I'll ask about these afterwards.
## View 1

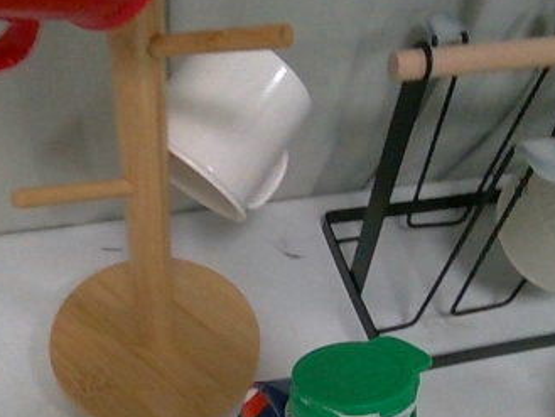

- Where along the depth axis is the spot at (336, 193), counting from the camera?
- 507mm
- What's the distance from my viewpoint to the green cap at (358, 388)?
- 158mm
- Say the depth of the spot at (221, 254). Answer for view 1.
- 458mm
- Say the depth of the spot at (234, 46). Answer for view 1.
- 226mm
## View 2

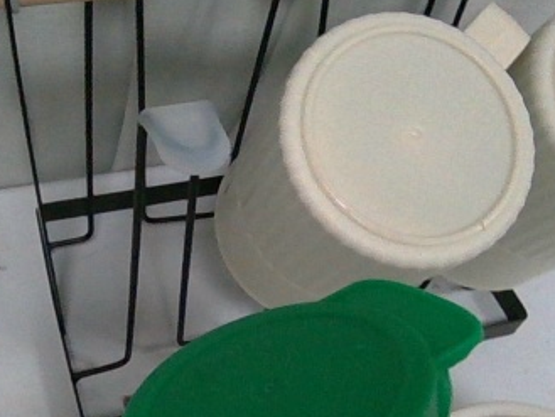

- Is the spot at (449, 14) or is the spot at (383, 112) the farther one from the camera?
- the spot at (449, 14)
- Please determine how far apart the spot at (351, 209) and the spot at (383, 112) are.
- 30mm
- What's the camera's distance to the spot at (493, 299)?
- 355mm
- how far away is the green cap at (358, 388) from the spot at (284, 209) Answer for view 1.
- 339mm
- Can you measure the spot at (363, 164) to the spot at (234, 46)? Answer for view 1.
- 269mm
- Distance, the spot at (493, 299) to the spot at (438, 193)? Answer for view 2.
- 187mm
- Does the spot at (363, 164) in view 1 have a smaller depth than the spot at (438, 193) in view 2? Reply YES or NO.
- NO
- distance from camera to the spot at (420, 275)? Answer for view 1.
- 461mm
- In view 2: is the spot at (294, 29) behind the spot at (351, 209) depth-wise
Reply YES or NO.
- YES
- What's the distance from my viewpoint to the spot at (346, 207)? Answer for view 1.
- 502mm
